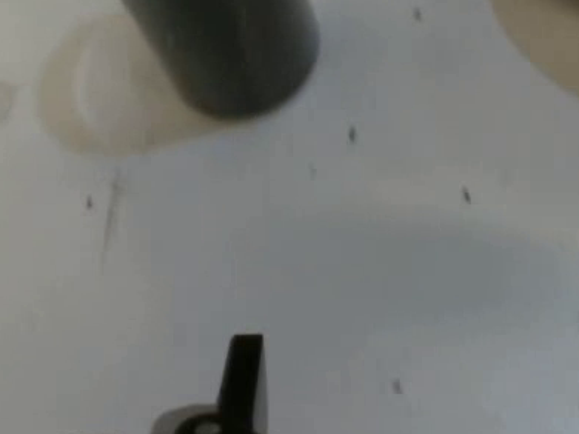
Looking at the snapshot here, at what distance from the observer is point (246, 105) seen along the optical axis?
0.35 m

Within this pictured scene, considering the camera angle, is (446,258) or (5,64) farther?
(5,64)

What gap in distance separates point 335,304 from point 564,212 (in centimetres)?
8.6

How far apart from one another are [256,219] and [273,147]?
31 mm

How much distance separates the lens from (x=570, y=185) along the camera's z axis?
0.32 meters

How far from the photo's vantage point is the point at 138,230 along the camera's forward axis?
0.35 metres

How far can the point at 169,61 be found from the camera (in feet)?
1.08

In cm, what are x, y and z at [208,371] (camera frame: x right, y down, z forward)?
(-2.9, 5.5, 31.9)

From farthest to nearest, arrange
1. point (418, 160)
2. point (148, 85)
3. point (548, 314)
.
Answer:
1. point (148, 85)
2. point (418, 160)
3. point (548, 314)

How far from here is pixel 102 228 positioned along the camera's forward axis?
0.35 m

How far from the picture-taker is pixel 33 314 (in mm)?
344

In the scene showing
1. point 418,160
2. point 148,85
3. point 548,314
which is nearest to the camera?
point 548,314

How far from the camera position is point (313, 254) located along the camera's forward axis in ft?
1.07

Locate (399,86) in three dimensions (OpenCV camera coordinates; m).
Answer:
(0.043, -0.051, 0.348)

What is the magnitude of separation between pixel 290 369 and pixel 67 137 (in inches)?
5.53

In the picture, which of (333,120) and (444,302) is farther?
(333,120)

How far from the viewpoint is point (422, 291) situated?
31.3cm

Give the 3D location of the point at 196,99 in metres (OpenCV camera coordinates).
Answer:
(-0.037, -0.046, 0.352)

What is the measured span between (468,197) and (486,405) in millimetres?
74

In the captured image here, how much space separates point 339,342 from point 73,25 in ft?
0.62

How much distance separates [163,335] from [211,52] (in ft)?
0.34

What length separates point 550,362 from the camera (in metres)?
0.29

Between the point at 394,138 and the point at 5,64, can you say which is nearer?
the point at 394,138
